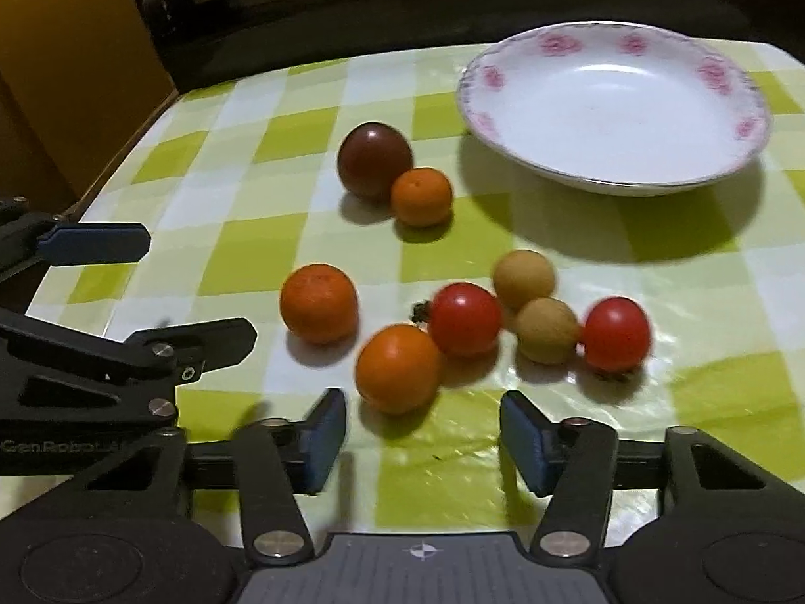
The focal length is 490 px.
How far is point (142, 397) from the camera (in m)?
0.11
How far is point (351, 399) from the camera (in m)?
0.19
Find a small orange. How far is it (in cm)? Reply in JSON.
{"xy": [421, 197], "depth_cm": 23.3}
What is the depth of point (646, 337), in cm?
16.4
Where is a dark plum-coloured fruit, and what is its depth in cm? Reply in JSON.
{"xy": [375, 160], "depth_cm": 24.3}
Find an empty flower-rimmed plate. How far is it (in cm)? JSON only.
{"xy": [744, 96], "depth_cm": 22.7}
